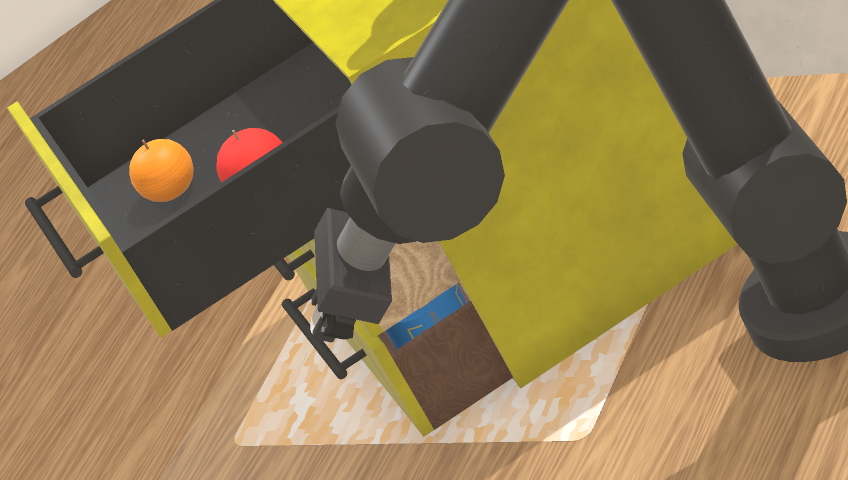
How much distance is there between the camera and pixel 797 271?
2.477 meters

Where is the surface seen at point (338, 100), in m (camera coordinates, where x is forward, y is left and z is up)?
(2.654, 0.081, 0.131)

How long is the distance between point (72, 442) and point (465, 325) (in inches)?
77.72

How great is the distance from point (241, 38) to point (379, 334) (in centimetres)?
32.7

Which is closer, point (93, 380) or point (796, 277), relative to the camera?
point (796, 277)

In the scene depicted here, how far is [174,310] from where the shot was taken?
247.9cm

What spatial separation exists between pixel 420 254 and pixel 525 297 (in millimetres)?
117

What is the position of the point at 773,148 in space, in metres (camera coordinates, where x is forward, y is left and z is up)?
(2.400, -0.298, 0.078)

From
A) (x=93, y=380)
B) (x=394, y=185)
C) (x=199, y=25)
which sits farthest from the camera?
(x=93, y=380)

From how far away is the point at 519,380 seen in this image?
2.646 m

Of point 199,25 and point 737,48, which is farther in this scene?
point 199,25

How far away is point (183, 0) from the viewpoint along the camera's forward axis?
5413 mm

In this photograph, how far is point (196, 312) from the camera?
2.489 metres

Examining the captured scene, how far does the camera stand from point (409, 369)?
260.6 cm

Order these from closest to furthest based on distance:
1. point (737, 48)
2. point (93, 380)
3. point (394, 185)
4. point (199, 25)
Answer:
point (394, 185)
point (737, 48)
point (199, 25)
point (93, 380)

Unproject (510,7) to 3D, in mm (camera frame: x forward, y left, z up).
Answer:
(2219, -68, 183)

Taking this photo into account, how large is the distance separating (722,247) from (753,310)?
144 millimetres

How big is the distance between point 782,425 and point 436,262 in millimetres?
349

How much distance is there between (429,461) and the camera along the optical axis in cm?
262.7

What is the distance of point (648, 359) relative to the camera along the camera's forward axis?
260.6cm

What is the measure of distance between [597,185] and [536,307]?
0.425 ft

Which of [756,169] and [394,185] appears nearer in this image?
[394,185]

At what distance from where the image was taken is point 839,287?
2.500 metres
